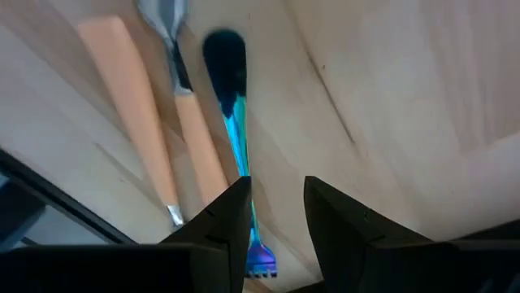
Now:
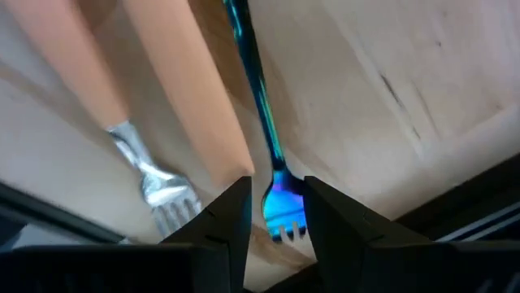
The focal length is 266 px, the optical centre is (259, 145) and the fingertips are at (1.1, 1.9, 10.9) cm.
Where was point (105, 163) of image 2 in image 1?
[160, 219]
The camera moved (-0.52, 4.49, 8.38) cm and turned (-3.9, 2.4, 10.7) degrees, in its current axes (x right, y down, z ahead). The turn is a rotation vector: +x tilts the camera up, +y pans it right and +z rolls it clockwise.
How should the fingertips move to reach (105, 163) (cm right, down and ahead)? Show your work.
Same point in image 1: (160, 219)
Lens distortion: small
With the camera's turn undone = (160, 219) rotated by (3.9, -2.4, -10.7) degrees = (163, 219)
Shift in x = 163 - 105 = 58 px
Pixels from centre = 163 - 259 = -96 px
Depth = (focal length × move right - pixels from centre × move ahead) / shift = (266 × (-0.52) - (-96) × 8.38) / 58 = (-138.32 - (-804.48)) / 58 = 666.16 / 58 = 11.5 cm
Right of the camera = (x - centre x) × depth / focal length = (105 - 259) × 11.5 / 266 = -6.7 cm
Down from the camera = (y - centre y) × depth / focal length = (163 - 145) × 11.5 / 266 = 0.8 cm
Offset = (right, down, depth) - fingertips = (-6.7, 0.8, 11.5) - (1.1, 1.9, 10.9) = (-7.8, -1.1, 0.6) cm
Between the fingers? no
